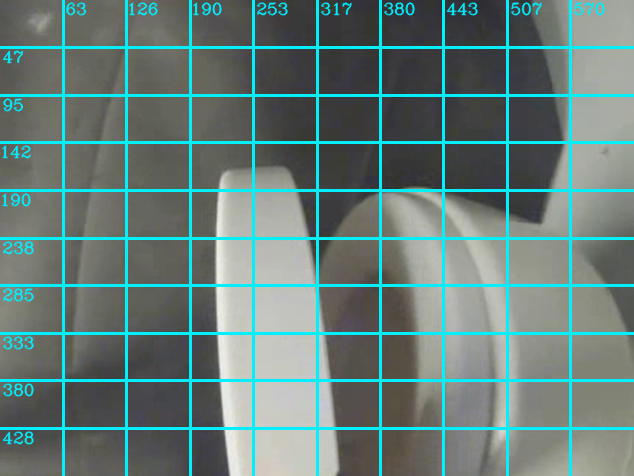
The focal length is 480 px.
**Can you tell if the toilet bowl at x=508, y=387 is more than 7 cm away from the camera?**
yes

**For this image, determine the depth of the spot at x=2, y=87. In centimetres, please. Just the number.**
56.4

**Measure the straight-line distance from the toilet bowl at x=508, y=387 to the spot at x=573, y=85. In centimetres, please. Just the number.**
80.0

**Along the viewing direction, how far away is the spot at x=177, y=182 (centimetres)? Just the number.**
64.3

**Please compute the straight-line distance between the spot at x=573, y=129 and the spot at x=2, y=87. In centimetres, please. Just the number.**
90.0

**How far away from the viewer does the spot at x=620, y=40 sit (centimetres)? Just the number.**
63.8

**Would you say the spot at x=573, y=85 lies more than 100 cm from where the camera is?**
no

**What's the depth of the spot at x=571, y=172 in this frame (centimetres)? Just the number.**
72.7

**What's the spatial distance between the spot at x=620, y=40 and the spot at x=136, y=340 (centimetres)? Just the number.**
97.9

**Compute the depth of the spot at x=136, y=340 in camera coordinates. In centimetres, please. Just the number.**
68.4

